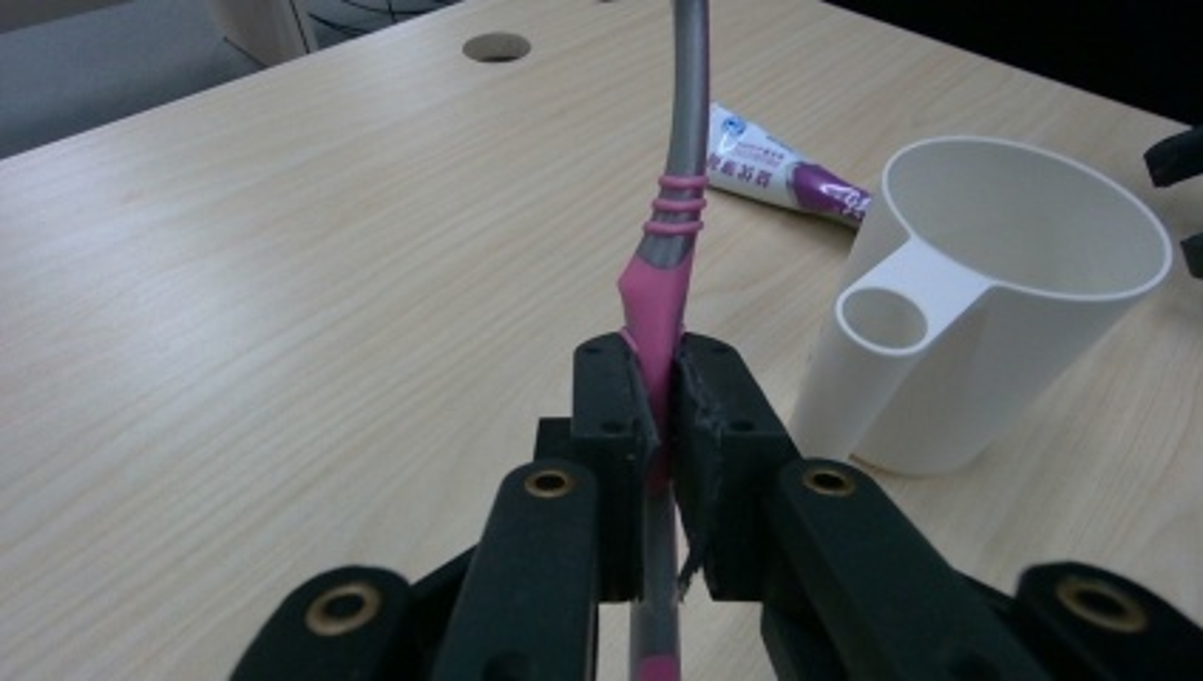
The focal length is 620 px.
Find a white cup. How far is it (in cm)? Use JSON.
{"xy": [994, 299], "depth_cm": 15.6}
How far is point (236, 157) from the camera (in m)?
0.35
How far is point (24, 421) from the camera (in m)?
0.23
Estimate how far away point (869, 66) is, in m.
0.44
